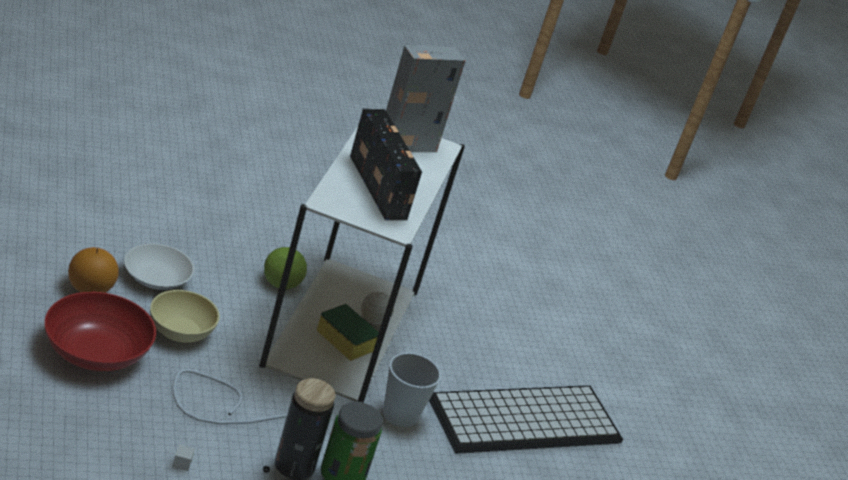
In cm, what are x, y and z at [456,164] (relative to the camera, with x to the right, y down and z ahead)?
(5.4, -12.5, 250.6)

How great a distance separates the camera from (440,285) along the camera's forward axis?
8.863ft

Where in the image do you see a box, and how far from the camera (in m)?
(424, 94), 2.368 m

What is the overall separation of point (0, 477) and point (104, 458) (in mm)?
148

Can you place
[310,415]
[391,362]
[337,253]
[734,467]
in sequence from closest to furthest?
[310,415]
[391,362]
[734,467]
[337,253]

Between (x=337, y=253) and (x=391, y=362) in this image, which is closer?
(x=391, y=362)

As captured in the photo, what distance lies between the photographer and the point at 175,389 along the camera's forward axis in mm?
2291

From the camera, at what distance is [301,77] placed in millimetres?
3186

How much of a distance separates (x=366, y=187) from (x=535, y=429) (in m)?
0.476

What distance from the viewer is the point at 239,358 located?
7.862ft

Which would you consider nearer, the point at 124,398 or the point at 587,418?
the point at 124,398

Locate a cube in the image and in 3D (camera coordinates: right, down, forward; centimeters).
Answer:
(183, 457), at (-34.1, 30.8, 215.2)

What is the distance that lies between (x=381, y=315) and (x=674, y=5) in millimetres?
1839

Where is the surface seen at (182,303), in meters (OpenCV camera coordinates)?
(-0.388, 0.102, 2.440)

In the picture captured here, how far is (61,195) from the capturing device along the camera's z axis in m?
2.627

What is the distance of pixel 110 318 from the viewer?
2367 mm

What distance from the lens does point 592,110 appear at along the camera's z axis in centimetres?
340.9

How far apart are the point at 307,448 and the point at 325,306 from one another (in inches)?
16.94

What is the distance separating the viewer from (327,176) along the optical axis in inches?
90.88
